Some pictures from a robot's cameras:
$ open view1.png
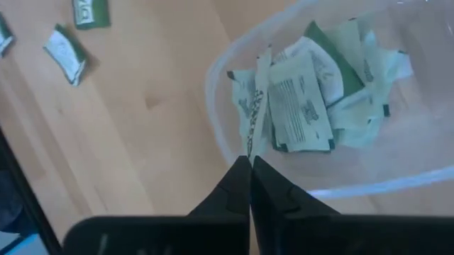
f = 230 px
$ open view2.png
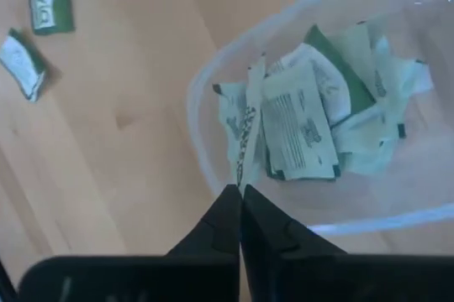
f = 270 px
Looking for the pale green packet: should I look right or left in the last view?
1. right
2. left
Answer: 2
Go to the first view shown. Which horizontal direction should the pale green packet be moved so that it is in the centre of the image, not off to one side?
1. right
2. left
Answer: 1
